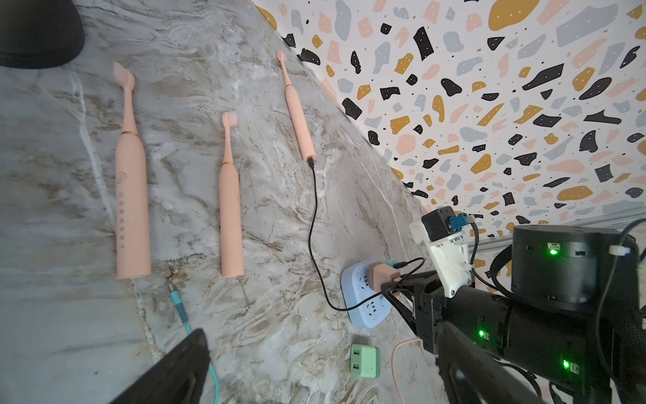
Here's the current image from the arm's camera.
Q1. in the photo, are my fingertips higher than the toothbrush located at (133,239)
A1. no

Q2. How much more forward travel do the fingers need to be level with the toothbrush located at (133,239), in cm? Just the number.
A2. 11.1

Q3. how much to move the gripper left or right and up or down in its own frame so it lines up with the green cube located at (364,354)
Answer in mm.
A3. right: 71, down: 258

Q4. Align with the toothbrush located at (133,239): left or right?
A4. left

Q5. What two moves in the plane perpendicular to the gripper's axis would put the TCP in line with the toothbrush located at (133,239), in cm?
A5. left: 16.9, down: 2.7

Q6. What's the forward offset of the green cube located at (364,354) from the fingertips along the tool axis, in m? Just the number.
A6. 0.157

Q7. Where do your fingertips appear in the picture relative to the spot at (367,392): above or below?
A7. above

